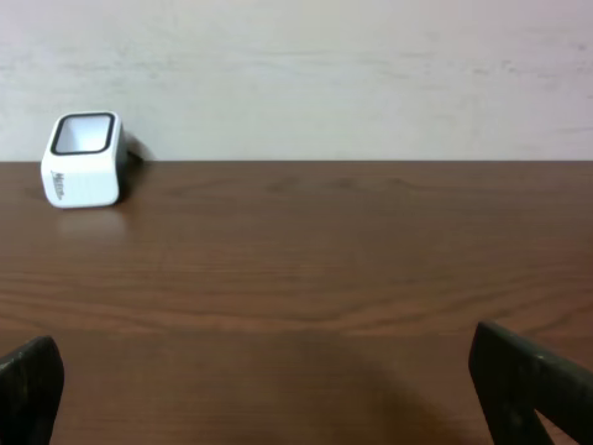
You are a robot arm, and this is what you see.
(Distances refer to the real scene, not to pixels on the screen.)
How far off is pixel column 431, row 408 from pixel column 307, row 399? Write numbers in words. Eight centimetres
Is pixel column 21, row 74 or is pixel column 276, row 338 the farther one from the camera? Pixel column 21, row 74
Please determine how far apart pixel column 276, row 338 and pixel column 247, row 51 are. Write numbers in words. Thirty-eight centimetres
